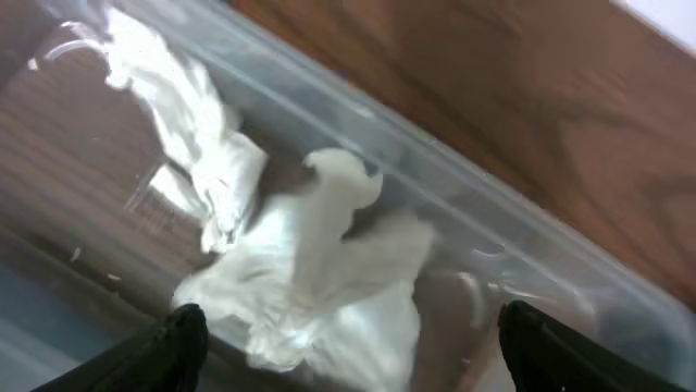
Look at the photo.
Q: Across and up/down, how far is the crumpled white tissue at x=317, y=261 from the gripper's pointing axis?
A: Left by 1 centimetre and down by 2 centimetres.
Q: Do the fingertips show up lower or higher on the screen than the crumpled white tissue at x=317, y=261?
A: The fingertips are lower in the frame.
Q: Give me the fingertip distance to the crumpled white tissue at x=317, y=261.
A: 6 centimetres.
